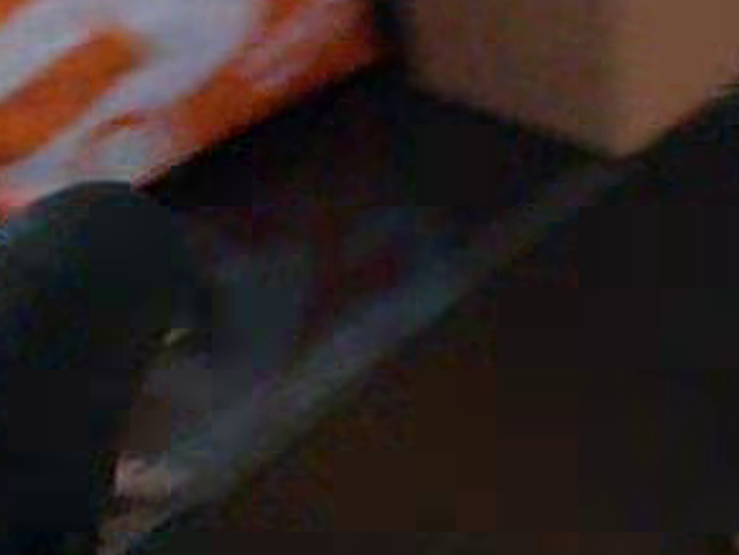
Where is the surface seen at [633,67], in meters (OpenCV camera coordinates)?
(0.136, -0.108, 0.525)

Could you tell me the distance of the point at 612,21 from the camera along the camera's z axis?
506 mm

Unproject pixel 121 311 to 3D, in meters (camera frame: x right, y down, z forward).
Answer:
(-0.021, 0.003, 0.089)

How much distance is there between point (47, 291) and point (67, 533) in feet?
0.058

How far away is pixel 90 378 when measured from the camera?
3.24 inches

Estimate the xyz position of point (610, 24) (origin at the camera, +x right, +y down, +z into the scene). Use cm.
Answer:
(12.1, -12.7, 50.8)

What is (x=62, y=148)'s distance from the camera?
53.0 centimetres

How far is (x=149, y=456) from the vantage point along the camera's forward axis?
0.455 m

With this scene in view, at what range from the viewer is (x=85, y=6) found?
498 mm

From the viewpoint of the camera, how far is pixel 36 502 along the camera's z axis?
7.5cm

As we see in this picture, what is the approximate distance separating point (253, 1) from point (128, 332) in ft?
1.567

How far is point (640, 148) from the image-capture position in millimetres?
557

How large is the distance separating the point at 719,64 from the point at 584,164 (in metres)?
0.111

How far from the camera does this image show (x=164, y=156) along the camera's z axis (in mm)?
563

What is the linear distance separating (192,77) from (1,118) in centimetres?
9.7

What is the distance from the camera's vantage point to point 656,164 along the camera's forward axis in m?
0.561
